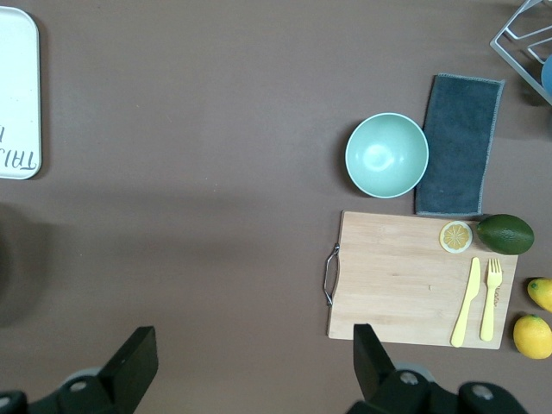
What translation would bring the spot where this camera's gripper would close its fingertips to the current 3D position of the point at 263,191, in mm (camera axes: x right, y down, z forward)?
(-14, -88, 413)

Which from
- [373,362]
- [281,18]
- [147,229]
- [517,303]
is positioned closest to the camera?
[373,362]

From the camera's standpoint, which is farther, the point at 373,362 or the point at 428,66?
the point at 428,66

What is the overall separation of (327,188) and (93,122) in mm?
408

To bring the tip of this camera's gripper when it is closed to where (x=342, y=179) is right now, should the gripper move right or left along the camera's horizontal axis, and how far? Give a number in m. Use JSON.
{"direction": "right", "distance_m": 0.123}

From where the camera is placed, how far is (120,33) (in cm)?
53.2

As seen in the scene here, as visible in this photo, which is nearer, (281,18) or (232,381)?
(281,18)

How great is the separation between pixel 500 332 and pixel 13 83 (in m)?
0.95

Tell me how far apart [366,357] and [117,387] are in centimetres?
8.9

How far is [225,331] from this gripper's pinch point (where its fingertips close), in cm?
48.4

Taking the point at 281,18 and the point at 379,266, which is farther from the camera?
the point at 379,266

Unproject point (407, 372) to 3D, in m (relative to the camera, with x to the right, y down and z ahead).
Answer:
(0.042, 0.053, 0.106)

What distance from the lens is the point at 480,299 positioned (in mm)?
610

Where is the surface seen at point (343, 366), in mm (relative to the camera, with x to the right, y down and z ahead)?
(124, 298, 627)

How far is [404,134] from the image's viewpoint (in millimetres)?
547

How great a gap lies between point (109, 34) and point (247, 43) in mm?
222

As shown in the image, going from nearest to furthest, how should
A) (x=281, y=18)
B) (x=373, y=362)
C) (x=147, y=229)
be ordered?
1. (x=373, y=362)
2. (x=281, y=18)
3. (x=147, y=229)

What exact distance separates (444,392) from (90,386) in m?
0.11

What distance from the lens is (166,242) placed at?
22.97 inches

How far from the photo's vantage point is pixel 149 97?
1.798 ft

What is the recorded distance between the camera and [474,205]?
592 millimetres

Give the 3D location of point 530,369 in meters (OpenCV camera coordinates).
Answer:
(0.487, 0.312, 0.640)

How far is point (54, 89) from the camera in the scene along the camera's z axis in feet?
1.77

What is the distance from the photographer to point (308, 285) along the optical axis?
0.60 meters

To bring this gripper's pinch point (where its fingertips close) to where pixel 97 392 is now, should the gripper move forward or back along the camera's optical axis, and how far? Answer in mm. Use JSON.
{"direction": "back", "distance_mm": 64}

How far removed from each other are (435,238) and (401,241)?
0.200 feet

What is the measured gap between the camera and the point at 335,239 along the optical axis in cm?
59.3
